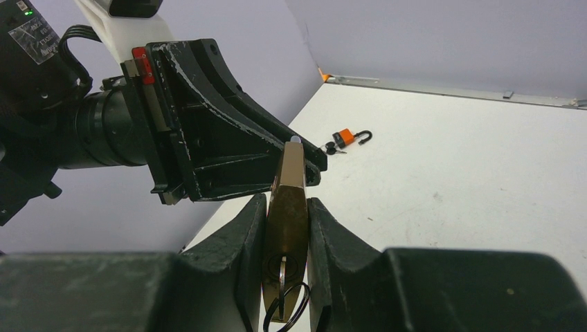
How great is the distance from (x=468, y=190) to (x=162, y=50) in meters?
0.545

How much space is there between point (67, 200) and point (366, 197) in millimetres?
617

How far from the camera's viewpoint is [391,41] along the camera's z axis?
2.369ft

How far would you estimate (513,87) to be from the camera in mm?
618

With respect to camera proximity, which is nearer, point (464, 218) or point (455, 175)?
point (464, 218)

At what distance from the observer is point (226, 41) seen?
0.751m

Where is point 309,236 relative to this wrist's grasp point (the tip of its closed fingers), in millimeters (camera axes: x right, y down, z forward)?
(10, 8, -38)

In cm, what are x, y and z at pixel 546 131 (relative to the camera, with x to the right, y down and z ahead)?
(45.8, -6.2, 53.2)

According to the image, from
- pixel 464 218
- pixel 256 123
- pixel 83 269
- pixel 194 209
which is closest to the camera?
pixel 83 269

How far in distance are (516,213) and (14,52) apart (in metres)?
0.615

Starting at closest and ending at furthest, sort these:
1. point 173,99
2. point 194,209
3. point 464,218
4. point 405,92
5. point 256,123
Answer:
point 173,99 → point 256,123 → point 464,218 → point 405,92 → point 194,209

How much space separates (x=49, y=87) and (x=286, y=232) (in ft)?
0.606

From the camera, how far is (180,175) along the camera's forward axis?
0.197m

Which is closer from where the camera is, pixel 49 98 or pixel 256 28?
pixel 49 98

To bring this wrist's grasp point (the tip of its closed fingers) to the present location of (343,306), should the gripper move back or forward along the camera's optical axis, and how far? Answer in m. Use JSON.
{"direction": "back", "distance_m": 0.093}

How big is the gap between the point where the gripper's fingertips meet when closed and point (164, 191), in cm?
8.4

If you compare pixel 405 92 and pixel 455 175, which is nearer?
pixel 455 175

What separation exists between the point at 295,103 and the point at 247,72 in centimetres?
20.6

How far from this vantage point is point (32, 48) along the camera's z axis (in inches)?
6.93

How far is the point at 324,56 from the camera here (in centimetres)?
92.7

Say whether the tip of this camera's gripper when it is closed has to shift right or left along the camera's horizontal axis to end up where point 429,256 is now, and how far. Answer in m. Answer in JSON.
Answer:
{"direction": "right", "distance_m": 0.019}

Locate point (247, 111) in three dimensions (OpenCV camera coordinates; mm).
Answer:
(-29, -36, 200)

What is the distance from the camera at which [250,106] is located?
200mm

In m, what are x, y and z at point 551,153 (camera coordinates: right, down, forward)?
(0.442, -0.021, 0.505)

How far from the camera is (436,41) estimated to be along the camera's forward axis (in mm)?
651

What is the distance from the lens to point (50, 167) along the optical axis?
0.224 m

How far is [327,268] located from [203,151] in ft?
0.474
